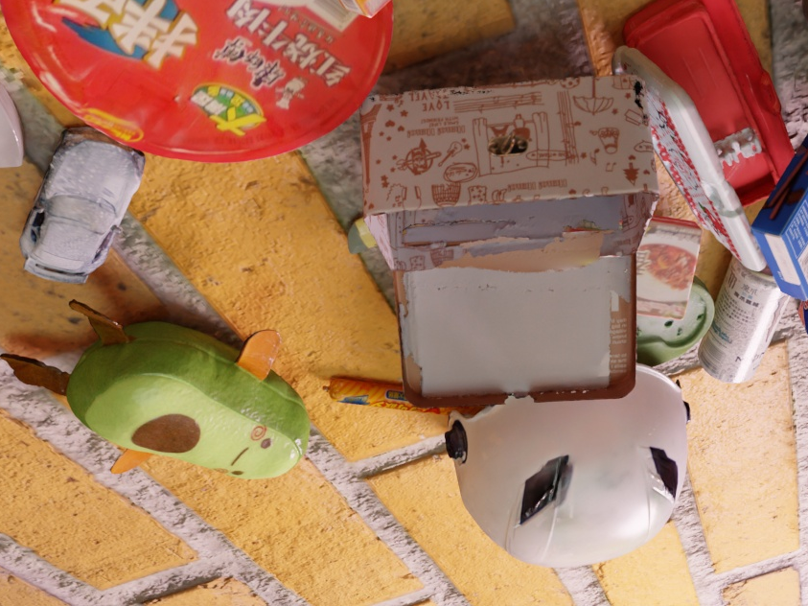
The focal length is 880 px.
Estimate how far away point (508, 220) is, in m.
0.538
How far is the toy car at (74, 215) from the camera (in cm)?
57.7
